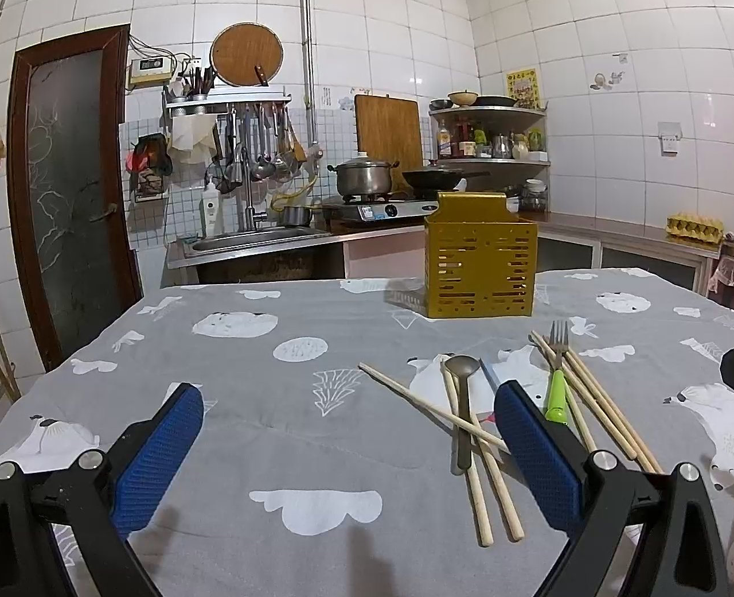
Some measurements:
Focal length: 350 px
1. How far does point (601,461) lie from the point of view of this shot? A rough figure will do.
6 centimeters
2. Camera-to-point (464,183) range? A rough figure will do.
201 centimeters
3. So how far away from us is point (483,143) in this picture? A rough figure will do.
196 centimeters
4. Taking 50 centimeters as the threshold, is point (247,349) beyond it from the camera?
no
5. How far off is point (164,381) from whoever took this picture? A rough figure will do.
31 centimeters
